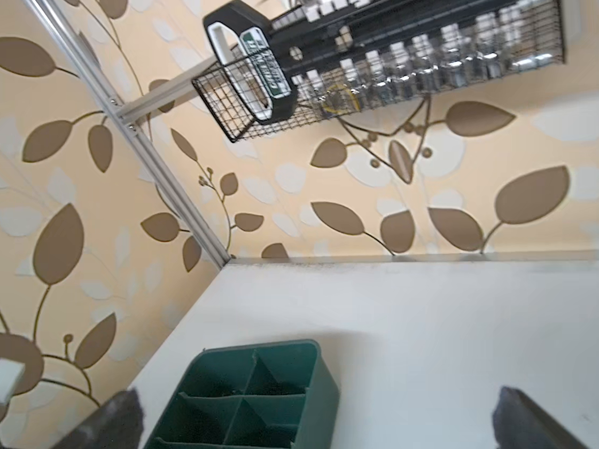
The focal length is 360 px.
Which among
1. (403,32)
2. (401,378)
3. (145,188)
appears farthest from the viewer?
(145,188)

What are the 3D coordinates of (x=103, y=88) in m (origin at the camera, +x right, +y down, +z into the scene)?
(-0.430, -0.285, 0.805)

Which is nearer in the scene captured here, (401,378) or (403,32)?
(403,32)

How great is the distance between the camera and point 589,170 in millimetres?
433

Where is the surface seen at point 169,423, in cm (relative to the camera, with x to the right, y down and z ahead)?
(-18.1, 26.0, 52.8)

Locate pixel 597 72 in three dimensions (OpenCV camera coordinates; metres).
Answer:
(0.326, -0.156, 0.370)

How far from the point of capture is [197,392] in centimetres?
57.8

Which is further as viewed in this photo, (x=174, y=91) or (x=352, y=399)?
(x=174, y=91)

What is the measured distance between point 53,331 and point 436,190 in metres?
0.758

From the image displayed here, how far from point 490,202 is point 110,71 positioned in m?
0.791

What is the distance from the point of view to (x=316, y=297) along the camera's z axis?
691mm

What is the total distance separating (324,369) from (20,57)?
0.782m

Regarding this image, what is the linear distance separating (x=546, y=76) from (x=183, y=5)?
1.776ft

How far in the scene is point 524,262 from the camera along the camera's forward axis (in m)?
0.514

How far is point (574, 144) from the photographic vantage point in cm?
42.4

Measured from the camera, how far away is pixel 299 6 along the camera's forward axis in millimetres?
327

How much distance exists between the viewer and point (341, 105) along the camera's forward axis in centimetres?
36.4

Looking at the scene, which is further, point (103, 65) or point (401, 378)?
point (103, 65)

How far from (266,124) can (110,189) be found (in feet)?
1.778

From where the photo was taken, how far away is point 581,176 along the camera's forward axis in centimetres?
44.2

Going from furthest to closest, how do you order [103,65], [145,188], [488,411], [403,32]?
1. [145,188]
2. [103,65]
3. [488,411]
4. [403,32]

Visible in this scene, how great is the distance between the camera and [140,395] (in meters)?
0.729

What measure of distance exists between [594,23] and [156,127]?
78.5 cm
